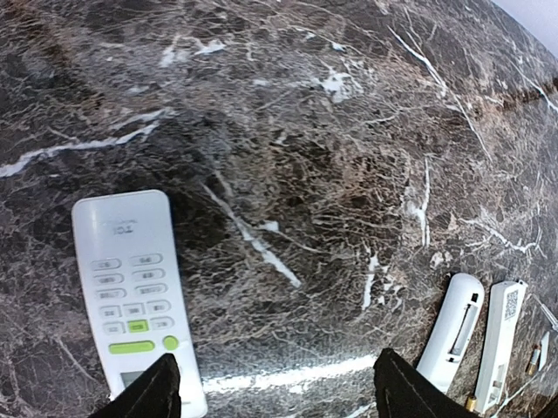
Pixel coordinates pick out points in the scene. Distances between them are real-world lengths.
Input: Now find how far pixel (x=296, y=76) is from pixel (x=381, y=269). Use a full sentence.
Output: Going straight from pixel (x=381, y=269) to pixel (x=296, y=76) covers 0.148 m.
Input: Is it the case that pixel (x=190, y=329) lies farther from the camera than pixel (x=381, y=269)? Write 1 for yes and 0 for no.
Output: 0
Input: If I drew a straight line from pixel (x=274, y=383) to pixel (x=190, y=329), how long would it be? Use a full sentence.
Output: Taking depth into account, pixel (x=274, y=383) and pixel (x=190, y=329) are 0.068 m apart.
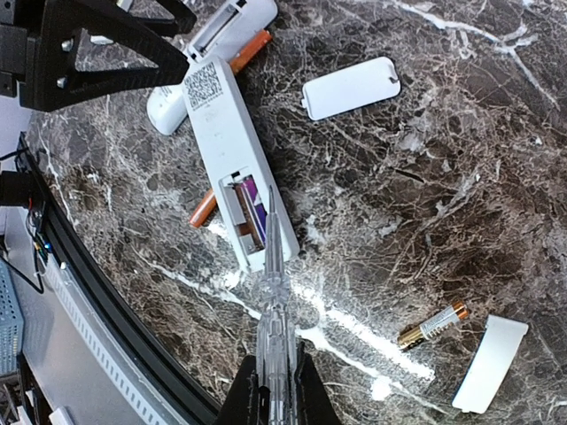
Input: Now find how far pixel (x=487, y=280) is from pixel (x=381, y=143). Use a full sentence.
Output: Going straight from pixel (x=381, y=143) to pixel (x=487, y=280) covers 0.099 m.
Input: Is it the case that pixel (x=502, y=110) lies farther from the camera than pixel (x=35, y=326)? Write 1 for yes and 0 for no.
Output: 0
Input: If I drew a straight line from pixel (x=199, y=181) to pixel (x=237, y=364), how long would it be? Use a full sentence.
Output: Taking depth into account, pixel (x=199, y=181) and pixel (x=237, y=364) are 0.145 m apart.
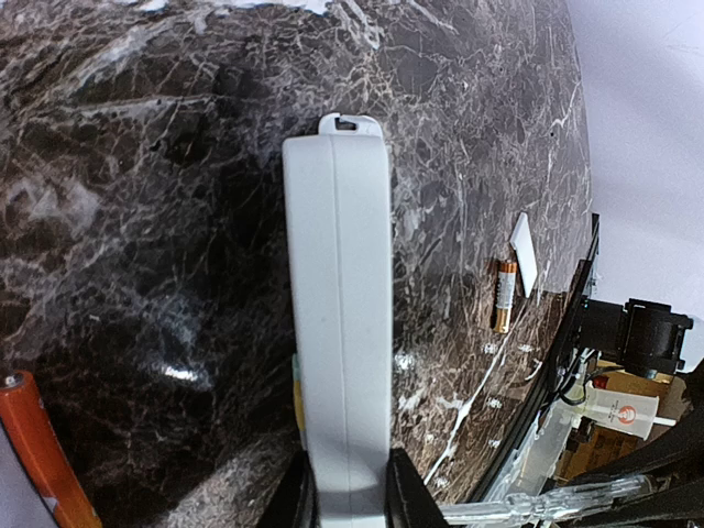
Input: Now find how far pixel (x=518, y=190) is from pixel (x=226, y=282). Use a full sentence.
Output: Going straight from pixel (x=226, y=282) to pixel (x=518, y=190) covers 0.197 m.
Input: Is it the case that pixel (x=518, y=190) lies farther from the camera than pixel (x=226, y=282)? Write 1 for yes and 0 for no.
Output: 1
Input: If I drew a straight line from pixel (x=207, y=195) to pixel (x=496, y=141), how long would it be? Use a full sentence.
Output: Taking depth into account, pixel (x=207, y=195) and pixel (x=496, y=141) are 0.164 m apart.
